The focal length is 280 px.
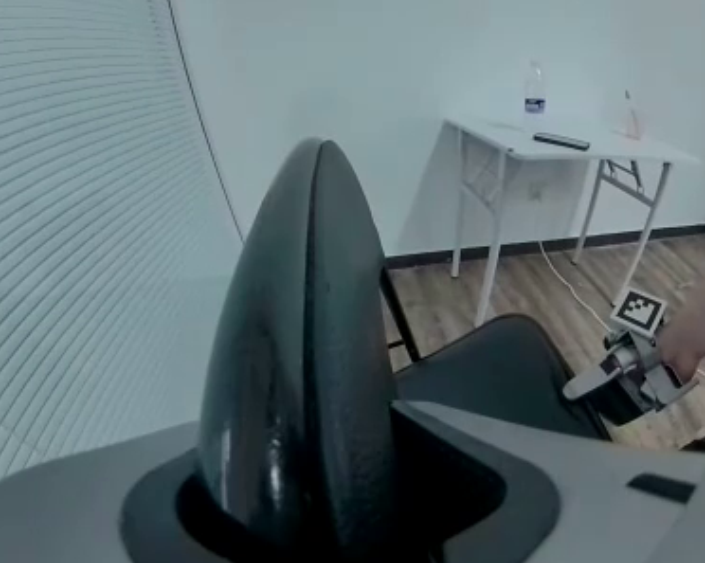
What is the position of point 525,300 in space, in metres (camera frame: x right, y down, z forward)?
(0.833, 0.097, 1.268)

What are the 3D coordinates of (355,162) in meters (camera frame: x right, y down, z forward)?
(0.015, -0.520, 1.183)

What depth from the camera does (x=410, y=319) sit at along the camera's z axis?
1275 millimetres

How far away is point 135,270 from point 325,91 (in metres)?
0.944

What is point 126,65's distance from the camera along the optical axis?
470 millimetres

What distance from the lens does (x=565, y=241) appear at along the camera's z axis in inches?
57.89

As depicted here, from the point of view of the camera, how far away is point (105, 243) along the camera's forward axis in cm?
45.4

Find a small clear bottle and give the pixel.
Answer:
(535, 93)

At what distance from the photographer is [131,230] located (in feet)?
1.737

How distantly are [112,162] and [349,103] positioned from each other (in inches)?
35.00

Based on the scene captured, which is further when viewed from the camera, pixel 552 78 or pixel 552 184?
pixel 552 184

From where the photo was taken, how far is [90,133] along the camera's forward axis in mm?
401

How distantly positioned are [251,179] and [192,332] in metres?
0.775

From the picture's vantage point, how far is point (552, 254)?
1.494m

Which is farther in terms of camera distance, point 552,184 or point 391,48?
point 552,184

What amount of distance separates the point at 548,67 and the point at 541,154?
749mm

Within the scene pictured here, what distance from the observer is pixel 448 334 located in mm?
1179

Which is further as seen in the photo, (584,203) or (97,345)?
(584,203)
